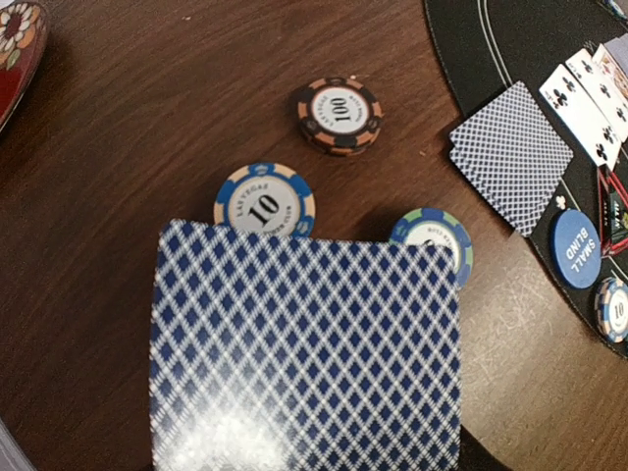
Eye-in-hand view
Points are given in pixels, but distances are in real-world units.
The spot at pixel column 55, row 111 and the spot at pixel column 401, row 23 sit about 22.1cm from each other.
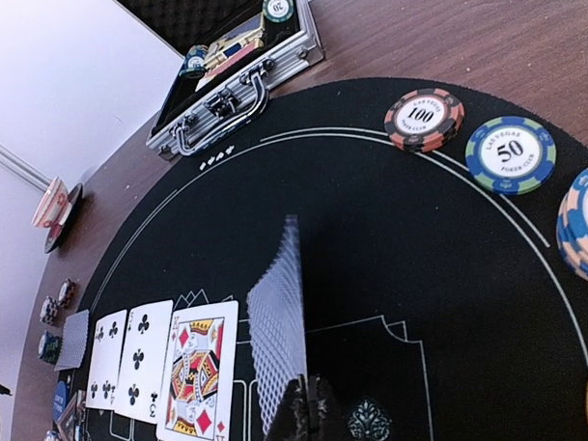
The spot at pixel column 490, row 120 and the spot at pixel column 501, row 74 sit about 4.0cm from each other.
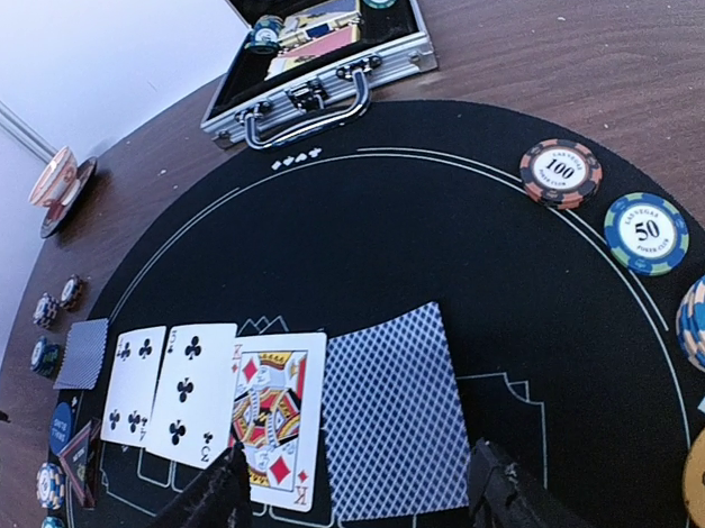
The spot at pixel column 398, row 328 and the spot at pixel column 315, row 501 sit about 8.6cm from each other.
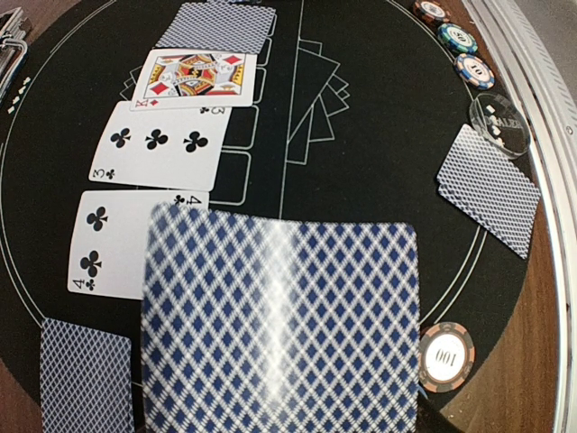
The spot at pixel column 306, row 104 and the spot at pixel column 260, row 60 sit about 5.2cm from each other.
